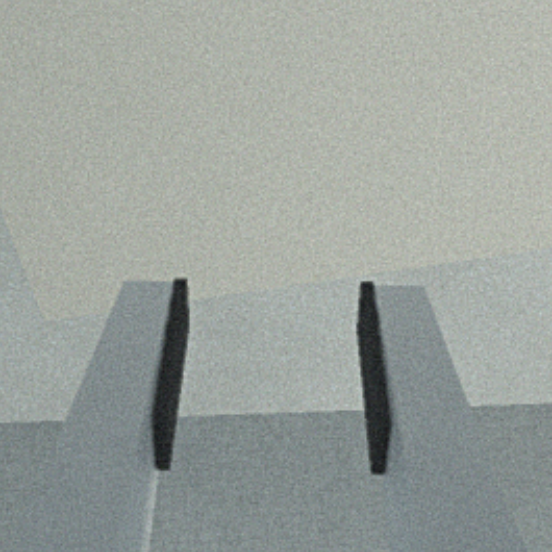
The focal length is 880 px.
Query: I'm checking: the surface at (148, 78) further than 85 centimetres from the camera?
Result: nope
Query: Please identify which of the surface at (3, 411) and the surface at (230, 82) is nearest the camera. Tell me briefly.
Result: The surface at (230, 82) is the nearer one.
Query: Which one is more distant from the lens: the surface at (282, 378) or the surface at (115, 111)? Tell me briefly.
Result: The surface at (282, 378).
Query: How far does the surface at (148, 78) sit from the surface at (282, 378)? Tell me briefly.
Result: 21.3 centimetres or so.
